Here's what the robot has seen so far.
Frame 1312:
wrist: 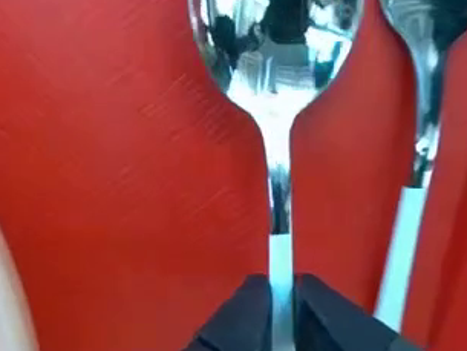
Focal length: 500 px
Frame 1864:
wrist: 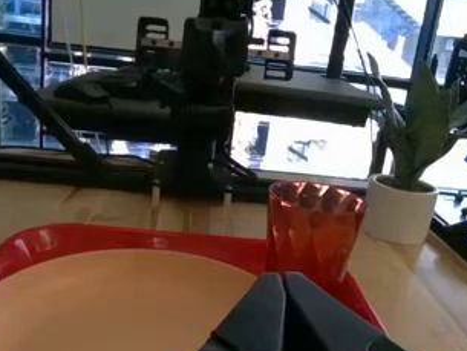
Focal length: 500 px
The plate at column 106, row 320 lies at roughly 0.409 m from the camera.
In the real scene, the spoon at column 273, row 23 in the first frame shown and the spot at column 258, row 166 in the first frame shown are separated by 0.031 m, point to point.
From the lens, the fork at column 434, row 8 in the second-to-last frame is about 0.100 m away.
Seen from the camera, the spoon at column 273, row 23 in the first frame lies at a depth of 0.093 m.
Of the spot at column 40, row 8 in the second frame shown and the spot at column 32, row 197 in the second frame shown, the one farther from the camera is the spot at column 40, row 8 in the second frame shown.
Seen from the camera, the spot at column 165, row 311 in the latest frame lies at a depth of 0.442 m.
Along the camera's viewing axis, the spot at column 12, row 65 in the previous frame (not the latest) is 0.108 m out.
